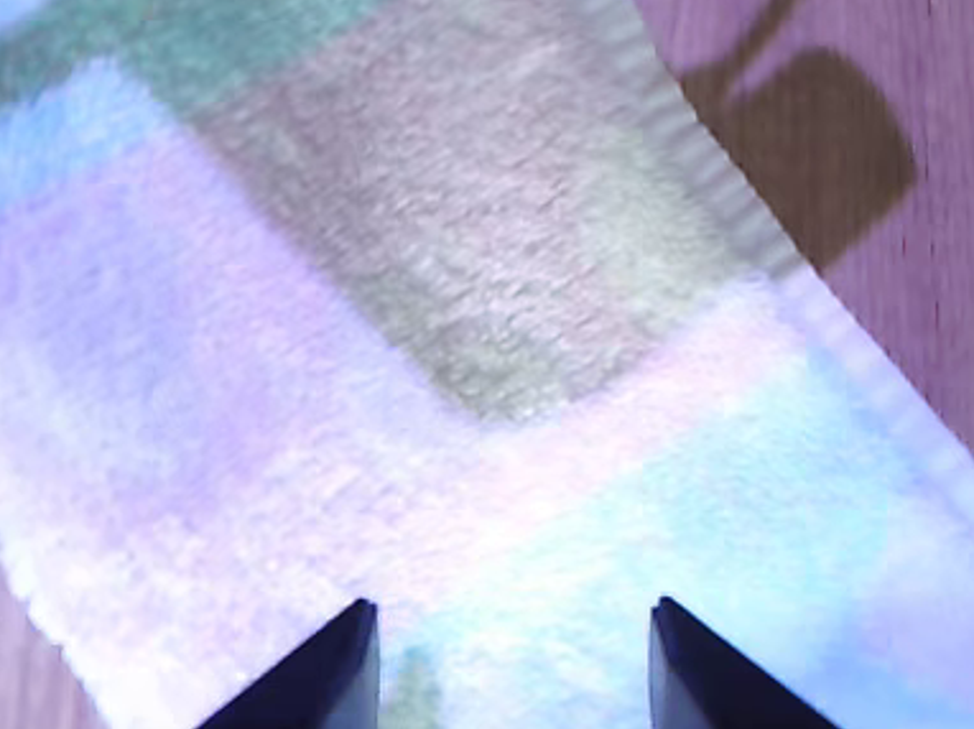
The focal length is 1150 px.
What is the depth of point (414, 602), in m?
0.164
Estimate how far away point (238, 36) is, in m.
0.174
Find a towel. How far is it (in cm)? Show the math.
Location: (429, 286)
Edges: (29, 605), (695, 116)
Apparent size = sqrt((695 - 29)^2 + (605 - 116)^2) = 826 px
Actual size: about 12.7 cm
Depth = focal length * actual size / apparent size = 1150 * 12.7 / 826 = 17.7 cm
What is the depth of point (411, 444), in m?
0.167
